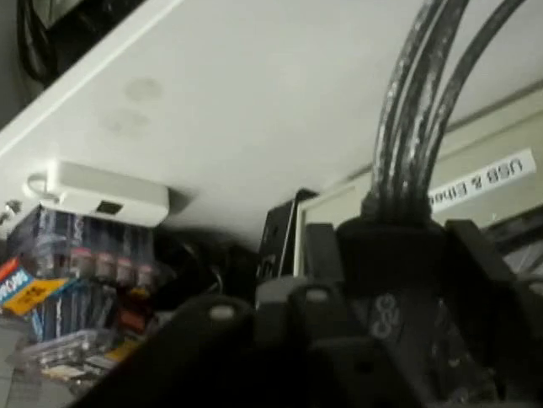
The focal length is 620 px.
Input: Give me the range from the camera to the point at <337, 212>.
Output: 0.369 metres
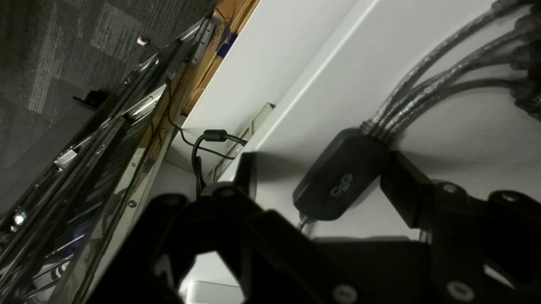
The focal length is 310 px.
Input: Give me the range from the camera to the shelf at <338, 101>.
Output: 0.149 metres
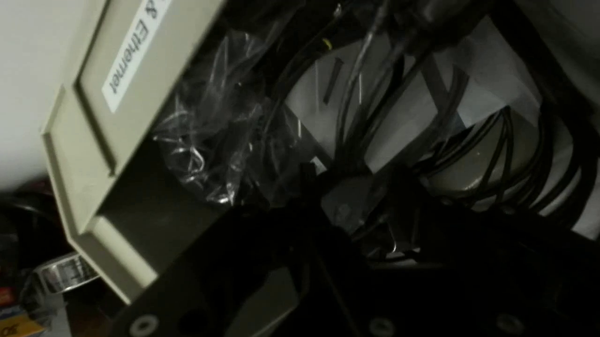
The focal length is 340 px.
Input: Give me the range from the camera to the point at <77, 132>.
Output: 0.172 metres
